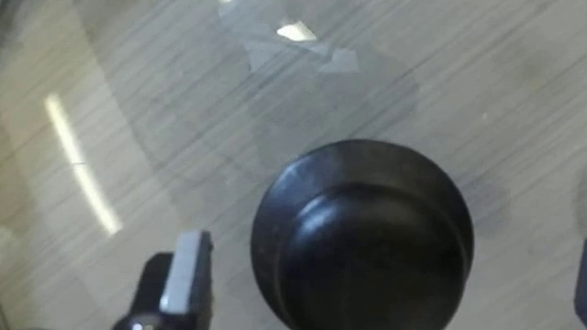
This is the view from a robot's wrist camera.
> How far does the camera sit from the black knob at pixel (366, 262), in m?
Close to 0.164m.
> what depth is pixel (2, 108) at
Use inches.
It's 8.4in away.
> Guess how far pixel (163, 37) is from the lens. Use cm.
Approximately 20.9cm.
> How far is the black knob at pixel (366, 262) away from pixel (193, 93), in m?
Approximately 0.083m.
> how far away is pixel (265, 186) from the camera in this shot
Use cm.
21.8cm or so.
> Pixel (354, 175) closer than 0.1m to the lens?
no
